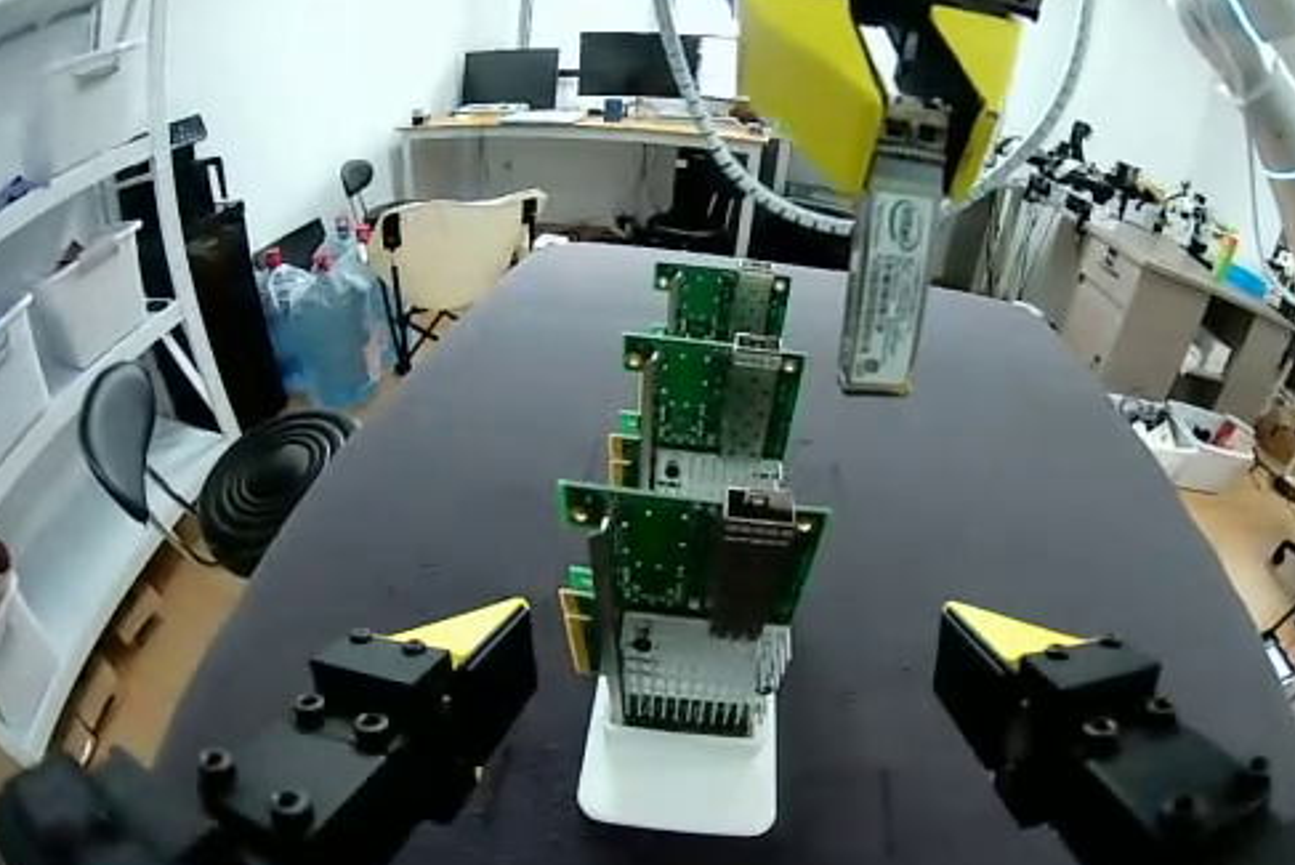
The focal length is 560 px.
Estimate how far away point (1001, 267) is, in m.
2.531
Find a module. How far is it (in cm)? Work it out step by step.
Location: (682, 605)
Edges: (562, 500), (796, 500)
Span in pixels = 796 - 562 = 234 px
Actual span ~ 5.7 cm
Depth = focal length * actual span / span in pixels = 560 * 5.7 / 234 = 13.6 cm
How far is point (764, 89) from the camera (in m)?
0.092
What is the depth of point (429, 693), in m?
0.063
